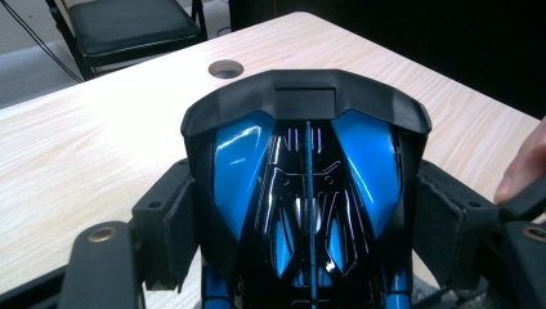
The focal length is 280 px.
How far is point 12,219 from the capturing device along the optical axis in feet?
0.745

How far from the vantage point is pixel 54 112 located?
31.2cm

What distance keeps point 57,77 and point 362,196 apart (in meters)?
1.391

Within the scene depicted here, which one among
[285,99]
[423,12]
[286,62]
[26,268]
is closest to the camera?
[285,99]

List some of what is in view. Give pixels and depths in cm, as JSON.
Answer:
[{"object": "glossy blue-and-black shell", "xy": [308, 193], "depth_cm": 7.7}]

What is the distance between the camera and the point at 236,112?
80mm

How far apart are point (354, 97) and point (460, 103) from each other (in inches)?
15.05

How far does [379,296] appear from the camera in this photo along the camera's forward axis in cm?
7.6

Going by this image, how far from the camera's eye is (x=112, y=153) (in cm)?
28.0

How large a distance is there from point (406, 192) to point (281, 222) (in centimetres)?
3.6

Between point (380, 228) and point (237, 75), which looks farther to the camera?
point (237, 75)

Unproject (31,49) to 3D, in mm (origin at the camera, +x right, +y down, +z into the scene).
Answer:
(-993, -432, 1139)

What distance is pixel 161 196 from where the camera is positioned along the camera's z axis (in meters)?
0.072

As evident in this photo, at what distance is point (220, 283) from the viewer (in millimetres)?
77

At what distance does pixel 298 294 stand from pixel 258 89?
58 millimetres

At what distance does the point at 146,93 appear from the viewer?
0.347 meters

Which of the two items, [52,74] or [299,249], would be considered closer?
[299,249]

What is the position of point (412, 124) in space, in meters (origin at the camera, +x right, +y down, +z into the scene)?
(0.039, -0.009, 0.079)
